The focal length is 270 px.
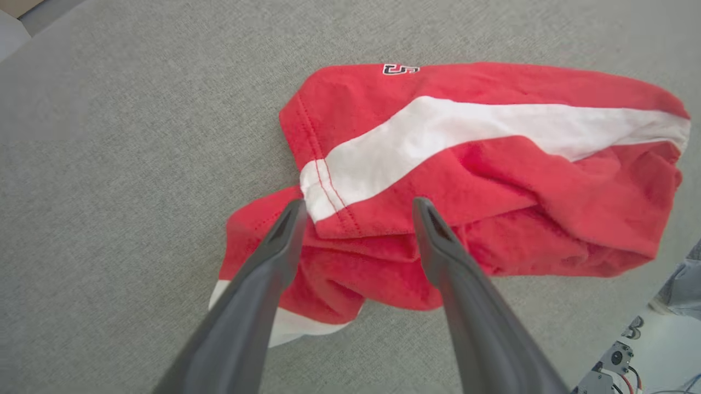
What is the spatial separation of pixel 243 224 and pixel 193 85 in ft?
0.341

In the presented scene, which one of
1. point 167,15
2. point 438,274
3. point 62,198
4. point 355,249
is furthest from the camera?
point 167,15

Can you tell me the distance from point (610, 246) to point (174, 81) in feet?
0.931

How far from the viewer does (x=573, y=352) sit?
0.206 metres

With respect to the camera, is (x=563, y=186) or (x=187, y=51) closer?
(x=563, y=186)

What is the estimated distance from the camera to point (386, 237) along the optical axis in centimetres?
12.4

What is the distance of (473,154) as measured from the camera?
0.435 feet

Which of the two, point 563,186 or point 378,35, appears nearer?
point 563,186

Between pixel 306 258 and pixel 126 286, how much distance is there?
0.119 meters

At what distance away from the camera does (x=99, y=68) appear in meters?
0.169

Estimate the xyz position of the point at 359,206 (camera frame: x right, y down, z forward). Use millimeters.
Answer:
(5, 9, 124)

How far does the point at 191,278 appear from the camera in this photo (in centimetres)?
16.0

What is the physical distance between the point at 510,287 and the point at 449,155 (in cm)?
12.7

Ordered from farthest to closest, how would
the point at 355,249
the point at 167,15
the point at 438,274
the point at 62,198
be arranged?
the point at 167,15 → the point at 62,198 → the point at 355,249 → the point at 438,274

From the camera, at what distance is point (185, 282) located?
0.159 meters

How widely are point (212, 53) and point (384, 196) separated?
15.1cm

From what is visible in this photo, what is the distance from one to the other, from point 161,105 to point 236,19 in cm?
7.7

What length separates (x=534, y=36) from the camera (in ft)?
0.659

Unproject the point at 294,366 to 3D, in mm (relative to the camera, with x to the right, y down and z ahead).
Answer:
(-34, 113, 165)

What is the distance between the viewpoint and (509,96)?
0.511 ft

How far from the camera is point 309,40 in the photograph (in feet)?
0.596

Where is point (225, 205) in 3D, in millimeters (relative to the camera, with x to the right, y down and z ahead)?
(-77, 12, 165)

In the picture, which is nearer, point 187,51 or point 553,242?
point 553,242
